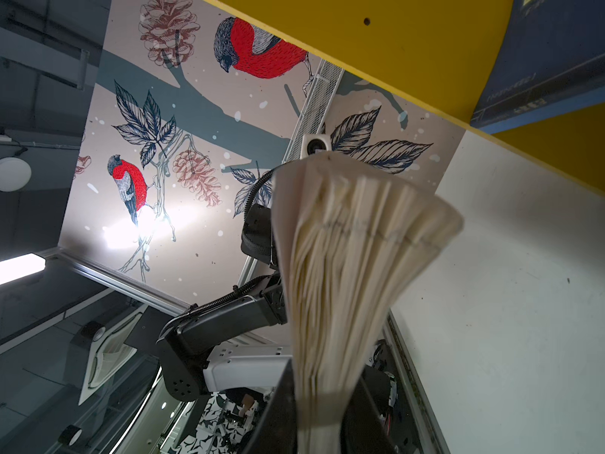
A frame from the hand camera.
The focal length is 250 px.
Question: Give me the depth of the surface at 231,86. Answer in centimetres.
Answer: 68.9 cm.

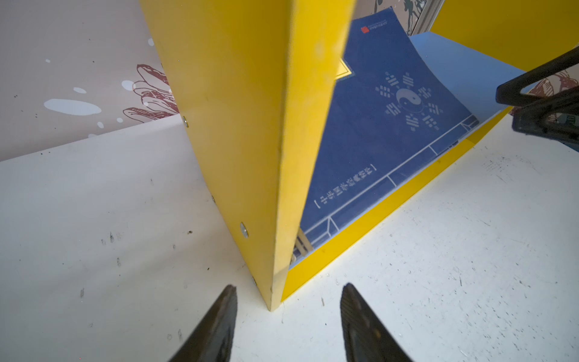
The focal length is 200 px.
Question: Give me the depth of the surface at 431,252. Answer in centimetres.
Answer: 29.0 cm.

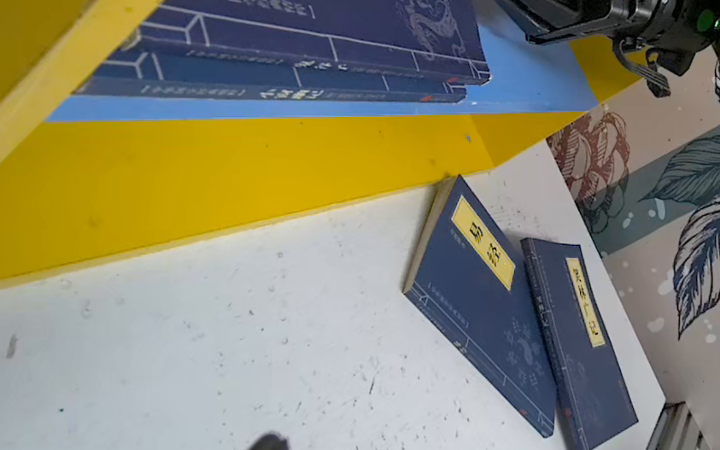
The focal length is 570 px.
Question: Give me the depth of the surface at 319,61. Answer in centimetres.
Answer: 20.1 cm.

